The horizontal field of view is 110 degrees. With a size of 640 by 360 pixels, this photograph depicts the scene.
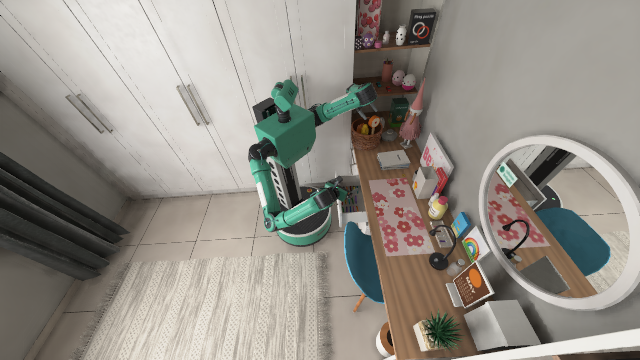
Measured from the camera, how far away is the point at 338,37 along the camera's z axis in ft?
4.878

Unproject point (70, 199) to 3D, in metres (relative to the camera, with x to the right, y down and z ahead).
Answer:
(-2.070, 0.162, 1.886)

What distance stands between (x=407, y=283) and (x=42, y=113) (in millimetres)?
2946

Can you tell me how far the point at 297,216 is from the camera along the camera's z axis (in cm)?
106.1

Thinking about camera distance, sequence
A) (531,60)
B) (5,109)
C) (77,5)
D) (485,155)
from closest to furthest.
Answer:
(531,60), (485,155), (77,5), (5,109)

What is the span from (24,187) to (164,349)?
5.062 ft

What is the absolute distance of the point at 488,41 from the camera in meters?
1.044

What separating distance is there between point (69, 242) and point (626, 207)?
3.130 metres

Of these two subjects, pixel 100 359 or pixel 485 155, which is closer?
pixel 485 155

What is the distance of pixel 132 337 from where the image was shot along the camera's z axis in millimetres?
1781

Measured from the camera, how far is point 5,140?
1673 mm

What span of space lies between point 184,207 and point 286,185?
57.69 inches

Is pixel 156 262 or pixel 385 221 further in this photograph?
pixel 156 262

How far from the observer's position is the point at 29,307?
1738mm

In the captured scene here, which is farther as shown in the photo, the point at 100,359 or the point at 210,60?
the point at 100,359

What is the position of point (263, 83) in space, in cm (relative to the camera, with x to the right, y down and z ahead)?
(-42.2, -72.1, 169.8)

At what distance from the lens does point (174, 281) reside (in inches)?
80.60

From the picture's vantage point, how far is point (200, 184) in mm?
2522

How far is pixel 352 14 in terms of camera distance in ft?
4.570

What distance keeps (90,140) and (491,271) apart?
314.1 cm

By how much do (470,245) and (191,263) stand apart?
227.0 cm

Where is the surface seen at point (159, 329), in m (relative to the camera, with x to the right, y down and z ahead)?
(-1.274, 1.187, 1.805)

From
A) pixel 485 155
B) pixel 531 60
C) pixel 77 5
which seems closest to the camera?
pixel 531 60
